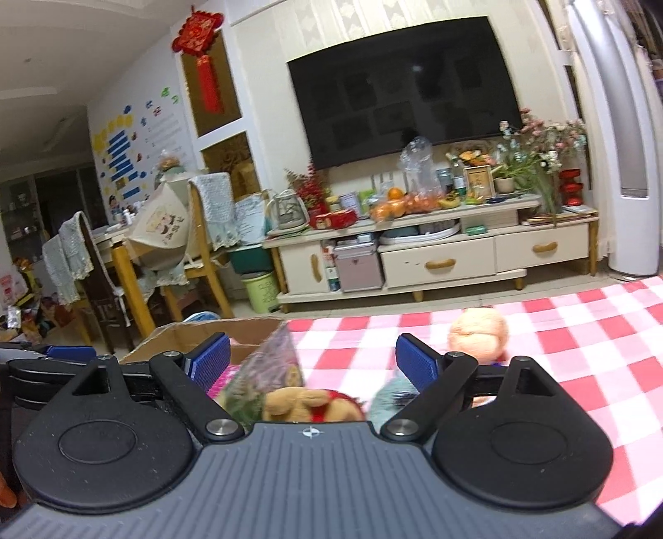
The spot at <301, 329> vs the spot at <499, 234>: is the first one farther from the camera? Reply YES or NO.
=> NO
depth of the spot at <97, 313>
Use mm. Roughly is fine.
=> 1509 mm
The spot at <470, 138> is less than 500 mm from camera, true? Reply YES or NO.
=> NO
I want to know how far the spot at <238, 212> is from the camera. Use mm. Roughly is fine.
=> 1691 mm
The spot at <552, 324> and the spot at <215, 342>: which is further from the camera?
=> the spot at <552, 324>
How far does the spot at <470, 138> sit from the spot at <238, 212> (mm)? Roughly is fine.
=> 1272 mm
